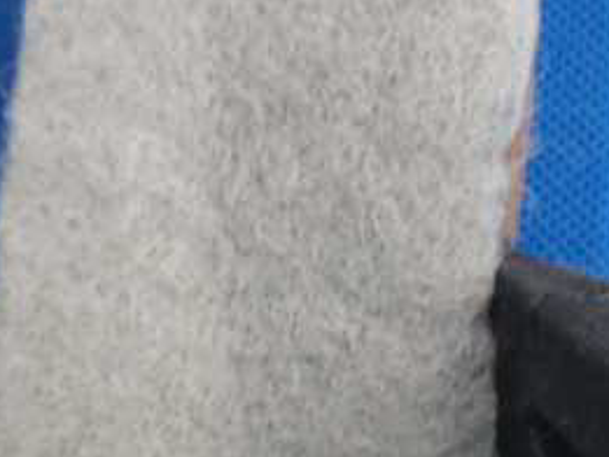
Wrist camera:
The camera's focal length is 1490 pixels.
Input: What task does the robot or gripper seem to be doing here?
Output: Possibly handling a piece of fabric
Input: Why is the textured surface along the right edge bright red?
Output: It isn't red; it's blue.
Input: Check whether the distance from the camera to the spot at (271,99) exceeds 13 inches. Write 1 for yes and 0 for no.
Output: 0
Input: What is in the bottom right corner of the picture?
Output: It is a smooth black object, possibly part of the gripper.
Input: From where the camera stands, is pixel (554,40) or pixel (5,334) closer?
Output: pixel (5,334)
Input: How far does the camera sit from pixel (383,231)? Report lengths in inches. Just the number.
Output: 5.6
